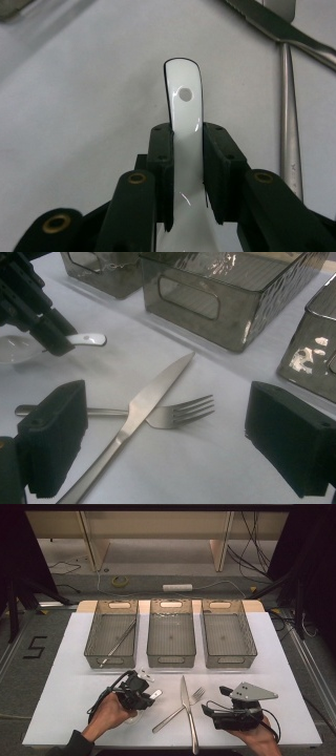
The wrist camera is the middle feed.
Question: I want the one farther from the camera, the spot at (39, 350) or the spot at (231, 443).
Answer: spot at (39, 350)

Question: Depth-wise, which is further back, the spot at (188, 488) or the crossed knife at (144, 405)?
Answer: crossed knife at (144, 405)

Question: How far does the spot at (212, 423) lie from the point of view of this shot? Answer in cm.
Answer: 20.9

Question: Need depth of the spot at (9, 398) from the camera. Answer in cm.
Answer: 22.6

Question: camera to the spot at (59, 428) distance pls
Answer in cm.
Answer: 7.0

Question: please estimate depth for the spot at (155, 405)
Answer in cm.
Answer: 21.9

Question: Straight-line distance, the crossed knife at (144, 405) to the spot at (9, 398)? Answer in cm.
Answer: 14.6

